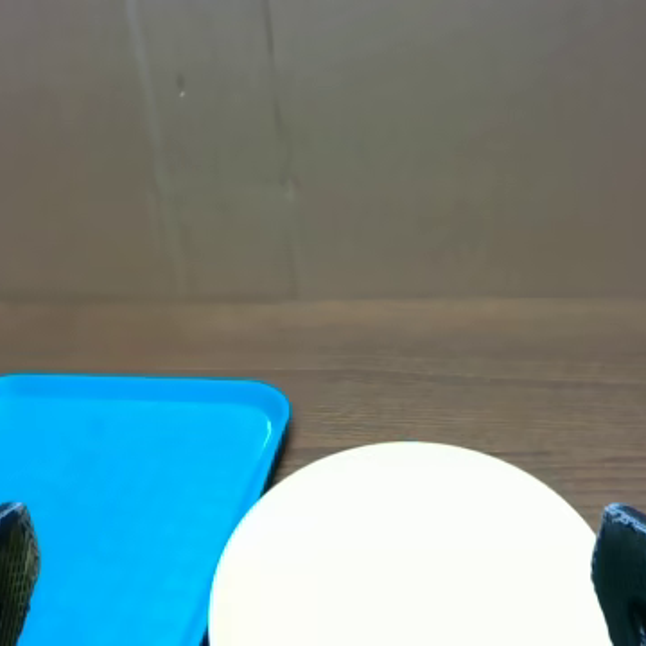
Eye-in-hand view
> how far is the blue plate at (x=131, y=456) in front of gripper along the direction its pointing
10.5 inches
> which way to nudge the arm for the blue plate at (x=131, y=456), left or right
left
